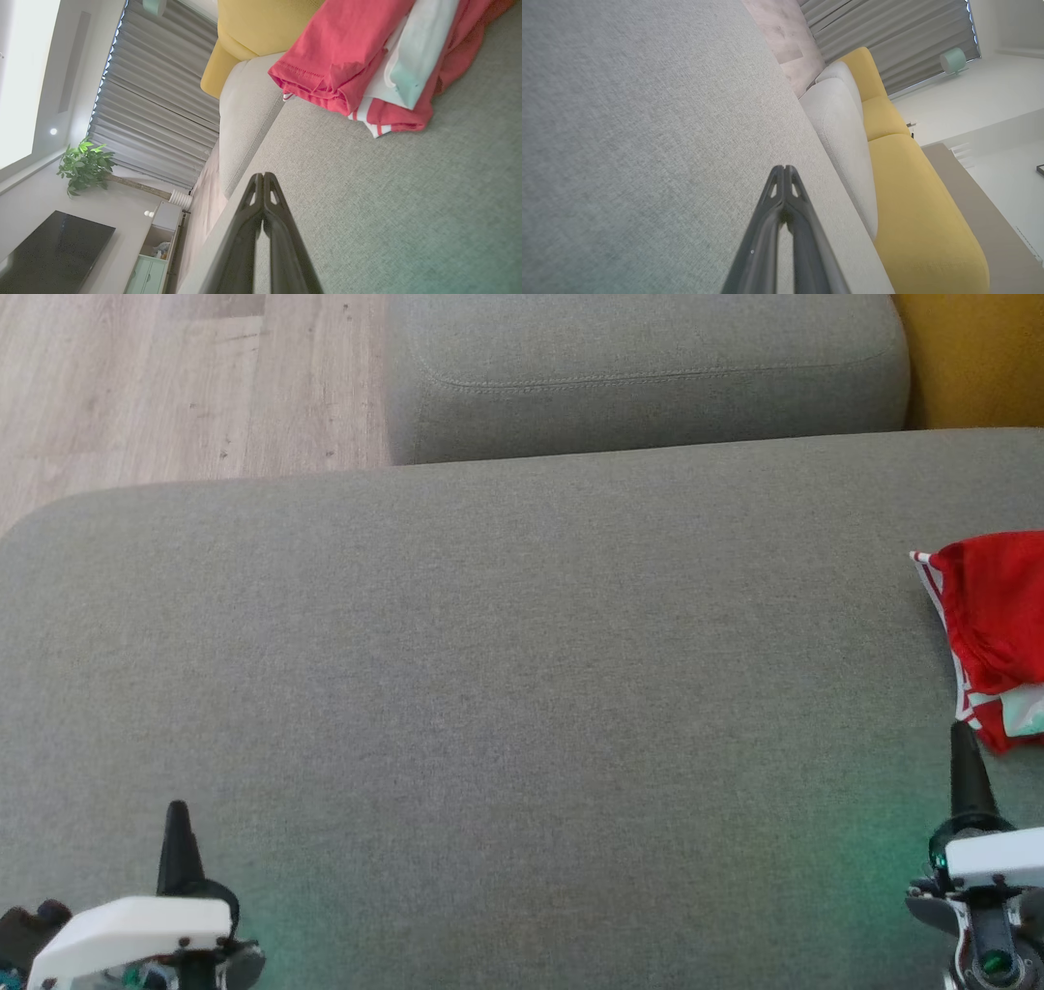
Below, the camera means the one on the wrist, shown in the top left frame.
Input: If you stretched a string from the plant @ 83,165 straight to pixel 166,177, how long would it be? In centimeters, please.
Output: My estimate is 140.5 cm.
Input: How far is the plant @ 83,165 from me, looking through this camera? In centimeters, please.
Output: Looks like 268.3 cm.
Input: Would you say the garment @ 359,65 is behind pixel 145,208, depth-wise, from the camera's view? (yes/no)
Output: no
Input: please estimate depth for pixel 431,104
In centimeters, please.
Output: 13.4 cm or so.
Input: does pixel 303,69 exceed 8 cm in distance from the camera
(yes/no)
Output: yes
